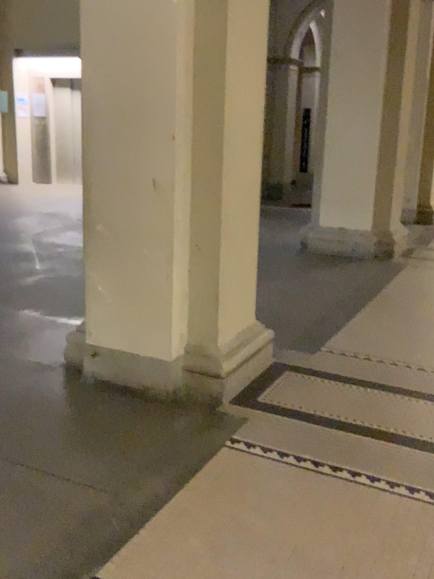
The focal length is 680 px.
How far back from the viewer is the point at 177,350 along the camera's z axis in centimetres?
368

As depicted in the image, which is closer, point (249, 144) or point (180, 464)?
point (180, 464)

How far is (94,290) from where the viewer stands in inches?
149

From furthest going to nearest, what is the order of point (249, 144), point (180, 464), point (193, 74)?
point (249, 144)
point (193, 74)
point (180, 464)

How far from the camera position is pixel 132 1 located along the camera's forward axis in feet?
10.6

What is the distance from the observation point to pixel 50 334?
4577 millimetres

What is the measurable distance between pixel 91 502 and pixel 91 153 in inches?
70.5

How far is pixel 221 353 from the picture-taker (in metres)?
3.80

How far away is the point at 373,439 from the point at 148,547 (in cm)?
132

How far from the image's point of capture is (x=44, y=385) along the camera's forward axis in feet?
12.4

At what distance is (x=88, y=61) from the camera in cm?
340

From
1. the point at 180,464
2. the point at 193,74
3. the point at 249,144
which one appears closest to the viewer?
the point at 180,464

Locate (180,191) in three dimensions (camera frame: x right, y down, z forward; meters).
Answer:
(-0.19, -0.51, 3.52)

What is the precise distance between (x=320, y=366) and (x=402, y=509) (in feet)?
4.95

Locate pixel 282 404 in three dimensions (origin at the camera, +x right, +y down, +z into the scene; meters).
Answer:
(0.34, 0.61, 3.65)

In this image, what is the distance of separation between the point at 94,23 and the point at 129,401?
1965 mm

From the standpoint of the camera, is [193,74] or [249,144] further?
[249,144]

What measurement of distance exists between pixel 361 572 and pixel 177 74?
2371 mm

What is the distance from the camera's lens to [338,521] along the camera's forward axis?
2606 mm

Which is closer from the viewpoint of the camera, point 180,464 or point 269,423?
point 180,464

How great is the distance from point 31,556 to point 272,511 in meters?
0.90

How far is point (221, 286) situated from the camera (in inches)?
150

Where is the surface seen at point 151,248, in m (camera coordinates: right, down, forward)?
(-0.34, -0.21, 3.52)
